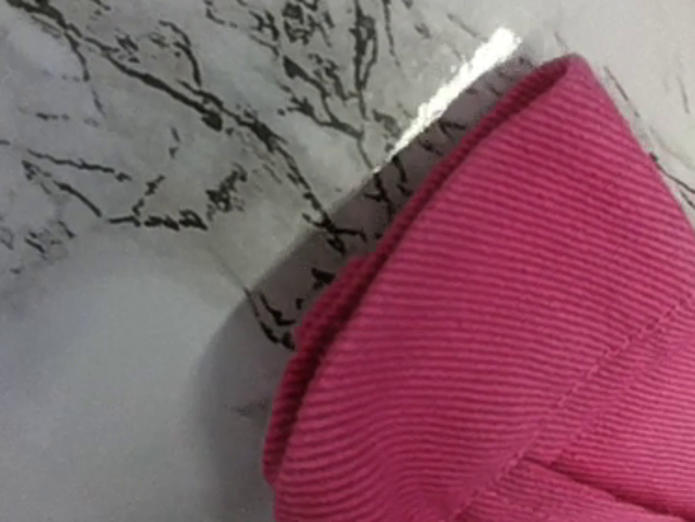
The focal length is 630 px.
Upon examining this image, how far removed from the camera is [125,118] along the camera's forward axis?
7.5cm

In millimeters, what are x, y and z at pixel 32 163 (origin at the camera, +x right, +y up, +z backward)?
(-41, 12, -74)

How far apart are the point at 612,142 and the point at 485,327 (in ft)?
0.10

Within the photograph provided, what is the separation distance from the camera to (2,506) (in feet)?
0.28

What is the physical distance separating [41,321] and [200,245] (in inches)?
0.99

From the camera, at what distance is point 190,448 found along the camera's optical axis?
0.09 m

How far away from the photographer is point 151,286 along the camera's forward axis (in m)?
0.08

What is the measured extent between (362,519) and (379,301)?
30mm

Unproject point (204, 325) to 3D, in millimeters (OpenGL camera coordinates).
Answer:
(-20, -9, -84)

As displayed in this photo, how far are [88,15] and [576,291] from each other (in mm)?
77

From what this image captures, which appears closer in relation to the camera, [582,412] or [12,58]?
[12,58]

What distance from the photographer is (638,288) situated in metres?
0.09

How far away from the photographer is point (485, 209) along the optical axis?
8.2cm

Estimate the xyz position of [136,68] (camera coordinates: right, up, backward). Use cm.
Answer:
(-2.7, 2.4, -7.4)

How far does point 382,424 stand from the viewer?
8.2 centimetres

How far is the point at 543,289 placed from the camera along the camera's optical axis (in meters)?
0.09

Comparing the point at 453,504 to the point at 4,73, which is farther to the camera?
the point at 453,504

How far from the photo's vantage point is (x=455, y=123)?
0.273 feet

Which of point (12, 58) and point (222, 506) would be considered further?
point (222, 506)

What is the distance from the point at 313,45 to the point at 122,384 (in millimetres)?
53

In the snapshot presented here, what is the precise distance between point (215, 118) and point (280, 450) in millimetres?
46
